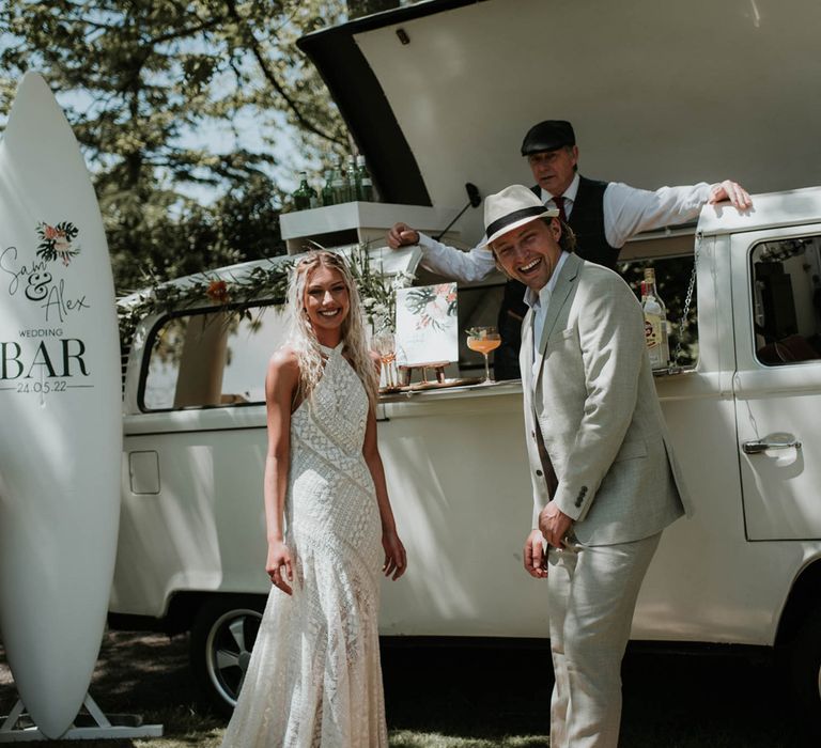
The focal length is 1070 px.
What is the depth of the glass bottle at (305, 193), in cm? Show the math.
Opposite edges: (302, 172), (308, 209)
Physical size ~ 17.9 cm
Apparent size = sqrt((308 - 302)**2 + (209 - 172)**2) = 37 px
Depth = focal length * physical size / apparent size = 1070 * 17.9 / 37 = 517.6 cm
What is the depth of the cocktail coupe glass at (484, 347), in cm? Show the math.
Opposite edges: (484, 327), (484, 381)
Physical size ~ 20.9 cm
Apparent size = 381 - 327 = 54 px
Depth = focal length * physical size / apparent size = 1070 * 20.9 / 54 = 414.1 cm
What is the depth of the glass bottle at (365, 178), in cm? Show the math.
Opposite edges: (362, 156), (368, 202)
Physical size ~ 22.1 cm
Apparent size = sqrt((368 - 362)**2 + (202 - 156)**2) = 46 px
Depth = focal length * physical size / apparent size = 1070 * 22.1 / 46 = 514.1 cm
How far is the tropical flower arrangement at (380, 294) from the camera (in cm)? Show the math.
Opposite edges: (382, 247), (382, 331)
Physical size ~ 34.7 cm
Apparent size = 331 - 247 = 84 px
Depth = focal length * physical size / apparent size = 1070 * 34.7 / 84 = 442.0 cm
